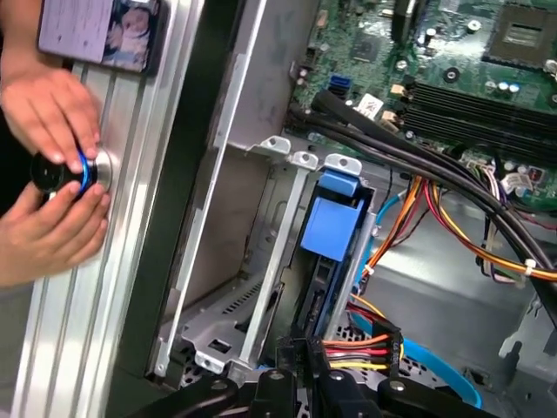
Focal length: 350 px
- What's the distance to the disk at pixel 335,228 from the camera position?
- 16.3 cm.
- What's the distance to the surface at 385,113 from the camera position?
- 26.6 cm.
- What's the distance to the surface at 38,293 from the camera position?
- 42.9 cm.
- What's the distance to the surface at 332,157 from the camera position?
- 16.0 cm.
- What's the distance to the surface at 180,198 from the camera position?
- 16.7 cm.
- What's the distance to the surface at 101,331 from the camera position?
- 40.9 cm.
